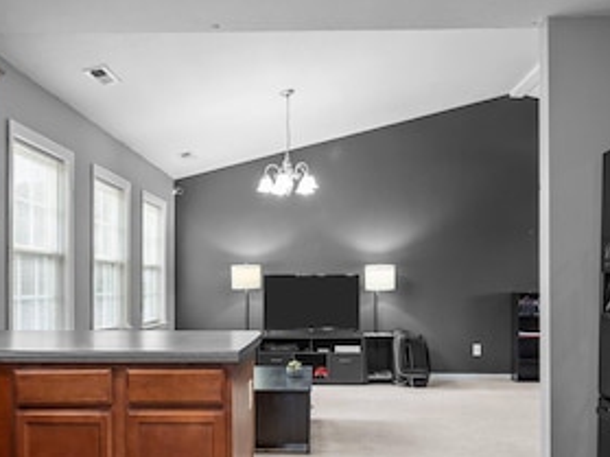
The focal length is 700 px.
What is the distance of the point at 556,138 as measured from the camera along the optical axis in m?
3.19

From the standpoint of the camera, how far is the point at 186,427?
2.38 meters

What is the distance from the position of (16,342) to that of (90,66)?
215 centimetres

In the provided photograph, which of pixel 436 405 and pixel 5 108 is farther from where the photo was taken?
pixel 436 405

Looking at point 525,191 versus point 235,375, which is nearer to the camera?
point 235,375

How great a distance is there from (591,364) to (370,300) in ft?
17.4

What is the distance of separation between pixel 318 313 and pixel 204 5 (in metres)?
5.36

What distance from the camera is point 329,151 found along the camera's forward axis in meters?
8.62

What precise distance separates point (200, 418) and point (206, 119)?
13.9ft

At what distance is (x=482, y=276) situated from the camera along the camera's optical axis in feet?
27.5

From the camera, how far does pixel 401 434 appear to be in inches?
199

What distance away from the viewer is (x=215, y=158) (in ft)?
26.2

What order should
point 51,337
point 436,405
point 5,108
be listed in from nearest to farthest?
point 51,337 < point 5,108 < point 436,405

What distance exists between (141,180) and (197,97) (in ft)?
5.36

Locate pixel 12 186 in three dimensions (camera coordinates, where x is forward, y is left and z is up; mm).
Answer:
(4022, 1678, 224)

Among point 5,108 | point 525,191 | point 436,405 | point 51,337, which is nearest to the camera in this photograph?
point 51,337

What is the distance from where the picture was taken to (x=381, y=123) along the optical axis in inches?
332

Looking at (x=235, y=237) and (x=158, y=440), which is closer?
(x=158, y=440)

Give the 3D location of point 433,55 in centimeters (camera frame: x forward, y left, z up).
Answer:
(604, -109, 143)

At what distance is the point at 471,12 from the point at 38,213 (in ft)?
9.64

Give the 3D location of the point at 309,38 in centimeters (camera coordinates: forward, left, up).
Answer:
(480, -3, 125)

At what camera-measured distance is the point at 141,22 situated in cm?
330

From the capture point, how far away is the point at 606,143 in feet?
10.4
